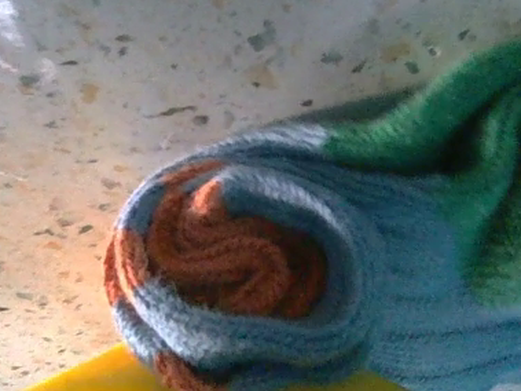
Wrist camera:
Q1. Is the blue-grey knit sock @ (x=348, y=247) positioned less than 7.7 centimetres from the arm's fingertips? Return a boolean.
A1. true

